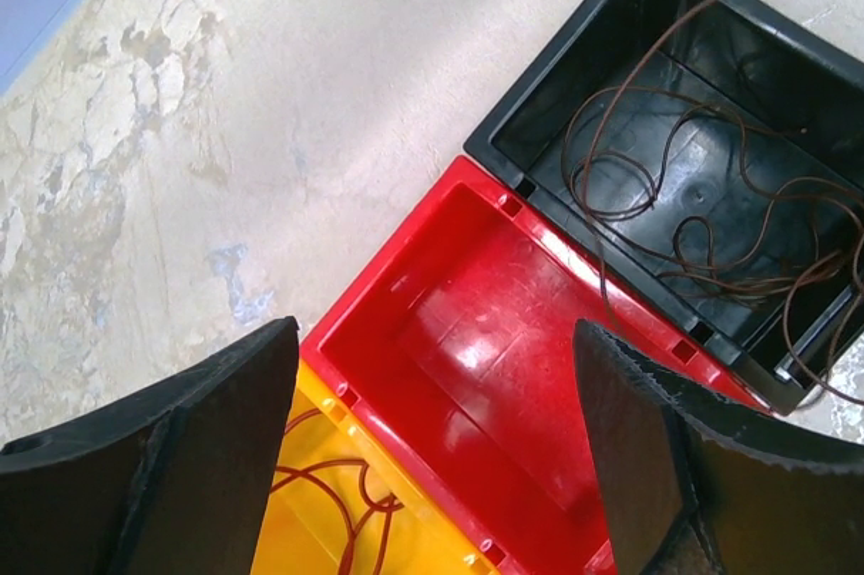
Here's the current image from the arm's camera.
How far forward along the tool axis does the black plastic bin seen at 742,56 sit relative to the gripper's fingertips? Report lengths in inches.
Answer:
5.4 inches
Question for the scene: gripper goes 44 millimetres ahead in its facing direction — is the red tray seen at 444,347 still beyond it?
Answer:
yes
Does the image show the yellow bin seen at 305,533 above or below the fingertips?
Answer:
below
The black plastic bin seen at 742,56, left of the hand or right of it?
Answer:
right
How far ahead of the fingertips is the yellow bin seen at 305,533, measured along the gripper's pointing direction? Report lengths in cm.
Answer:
0.5 centimetres
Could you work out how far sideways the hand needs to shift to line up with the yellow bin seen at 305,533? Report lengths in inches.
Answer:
left by 3.3 inches
